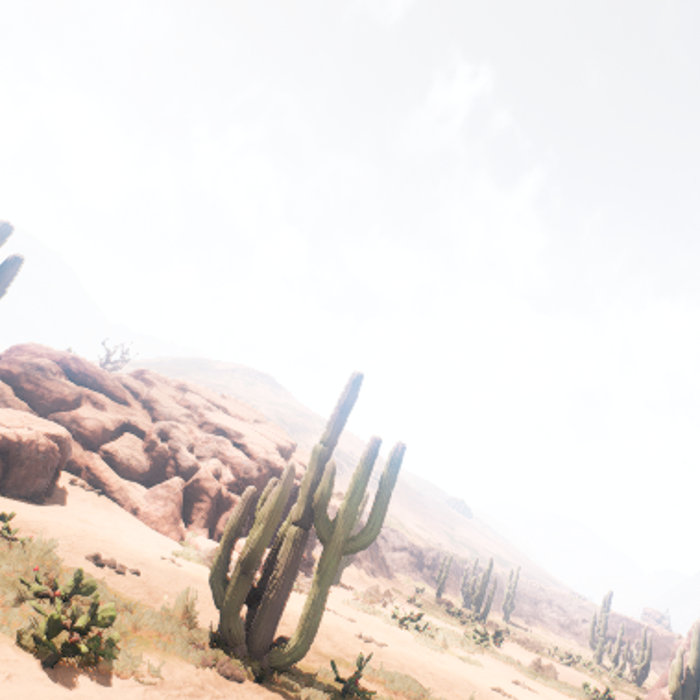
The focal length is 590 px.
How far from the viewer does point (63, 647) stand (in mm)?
5646

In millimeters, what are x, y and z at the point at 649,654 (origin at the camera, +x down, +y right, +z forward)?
(16358, 16511, 33277)

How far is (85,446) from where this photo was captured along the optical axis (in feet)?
61.9

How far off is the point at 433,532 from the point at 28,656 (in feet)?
240

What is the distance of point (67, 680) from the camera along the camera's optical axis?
18.4 feet

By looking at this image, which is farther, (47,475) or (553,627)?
(553,627)

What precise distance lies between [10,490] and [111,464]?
16.4 feet

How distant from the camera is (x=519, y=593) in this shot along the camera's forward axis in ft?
221

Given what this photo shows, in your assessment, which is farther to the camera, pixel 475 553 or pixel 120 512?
pixel 475 553

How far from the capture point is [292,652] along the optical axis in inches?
319

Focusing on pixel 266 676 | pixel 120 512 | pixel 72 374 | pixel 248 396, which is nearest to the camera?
pixel 266 676

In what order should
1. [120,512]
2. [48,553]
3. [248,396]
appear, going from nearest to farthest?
[48,553] → [120,512] → [248,396]

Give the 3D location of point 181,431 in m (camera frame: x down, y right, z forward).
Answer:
(2.42, -5.17, 20.48)

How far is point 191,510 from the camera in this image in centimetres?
1875

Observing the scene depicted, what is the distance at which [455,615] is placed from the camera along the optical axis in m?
32.4

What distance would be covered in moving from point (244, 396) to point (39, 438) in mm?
68974

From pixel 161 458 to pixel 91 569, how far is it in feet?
32.3

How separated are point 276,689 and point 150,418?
1534 centimetres

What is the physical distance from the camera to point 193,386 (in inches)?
987

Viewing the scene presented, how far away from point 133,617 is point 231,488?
11.7m

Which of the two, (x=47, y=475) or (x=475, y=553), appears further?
(x=475, y=553)

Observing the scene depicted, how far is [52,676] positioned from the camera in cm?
558

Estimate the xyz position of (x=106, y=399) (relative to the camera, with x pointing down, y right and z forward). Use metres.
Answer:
(1.41, -7.60, 20.68)
